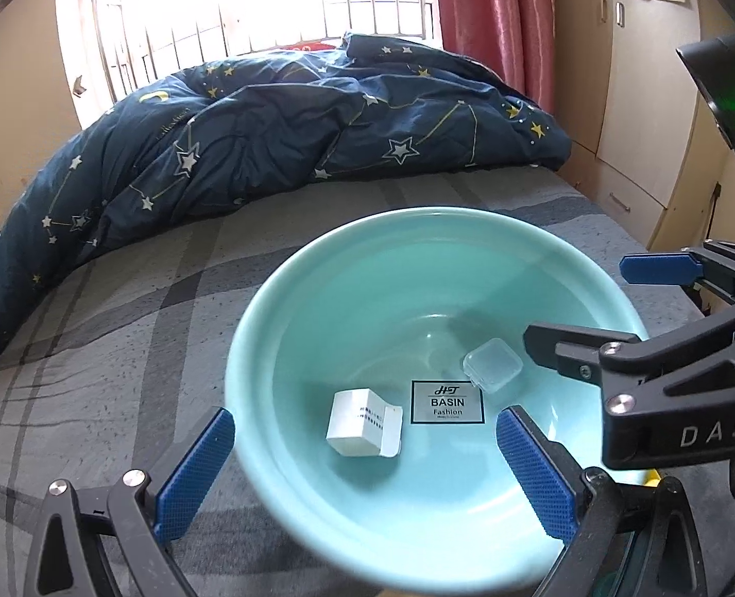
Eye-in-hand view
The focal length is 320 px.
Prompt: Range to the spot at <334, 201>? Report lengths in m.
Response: 0.466 m.

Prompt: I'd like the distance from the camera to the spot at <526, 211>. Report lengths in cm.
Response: 41.6 cm.

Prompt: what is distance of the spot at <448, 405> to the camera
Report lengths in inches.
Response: 9.1 in.

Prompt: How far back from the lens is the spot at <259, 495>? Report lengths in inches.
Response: 4.5 in.

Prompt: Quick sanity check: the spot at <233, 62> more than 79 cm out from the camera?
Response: No.

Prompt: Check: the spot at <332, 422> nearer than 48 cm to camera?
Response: Yes.

